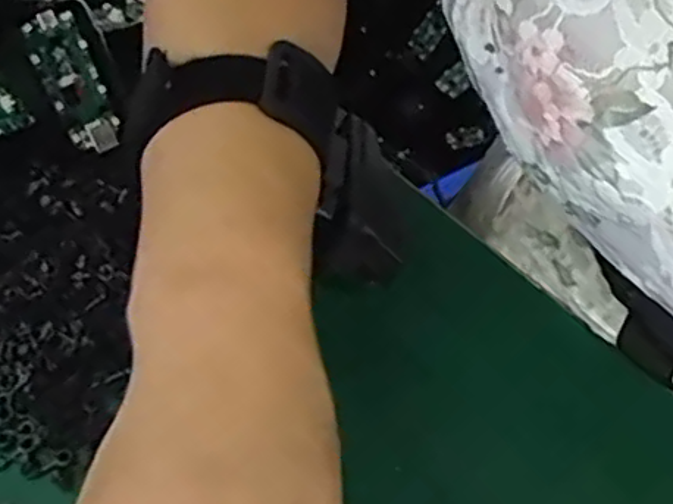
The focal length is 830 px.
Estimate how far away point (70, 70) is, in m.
0.39
